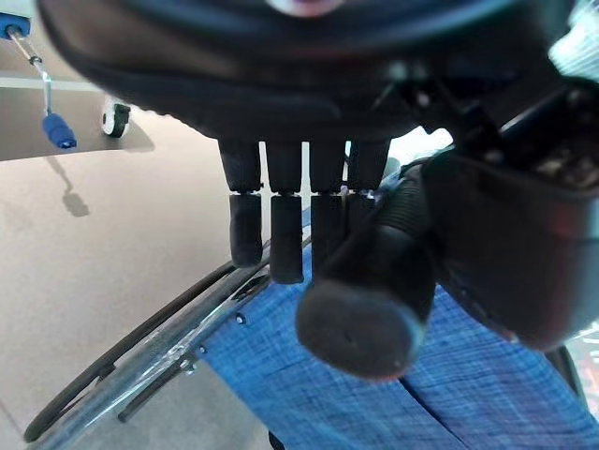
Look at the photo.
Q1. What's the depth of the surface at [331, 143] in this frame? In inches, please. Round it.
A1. 4

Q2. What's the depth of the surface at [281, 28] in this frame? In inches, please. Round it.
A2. 2

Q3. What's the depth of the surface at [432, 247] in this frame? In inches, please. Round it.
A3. 3

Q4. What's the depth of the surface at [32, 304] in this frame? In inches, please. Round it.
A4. 22

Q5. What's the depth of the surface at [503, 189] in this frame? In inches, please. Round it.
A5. 2

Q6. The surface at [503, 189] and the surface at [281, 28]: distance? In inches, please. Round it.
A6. 2

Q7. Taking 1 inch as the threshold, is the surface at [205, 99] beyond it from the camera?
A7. yes

